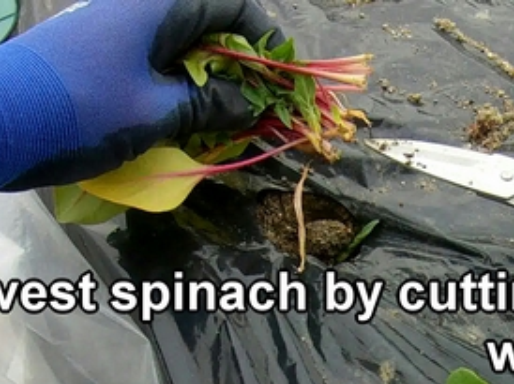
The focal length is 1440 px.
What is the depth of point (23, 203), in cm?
70.8
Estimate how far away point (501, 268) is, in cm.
68.0
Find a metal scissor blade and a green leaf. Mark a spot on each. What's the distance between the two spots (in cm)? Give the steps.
Metal scissor blade: pixel (484, 173), depth ~ 70.0 cm
Green leaf: pixel (149, 180), depth ~ 67.0 cm
Gap across the image ~ 15.8 cm
Depth gap = 70.0 - 67.0 = 3.0 cm
Distance = sqrt(gap across the image**2 + depth gap**2) = sqrt(15.8**2 + 3.0**2) = 16.1 cm
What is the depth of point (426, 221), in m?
0.696
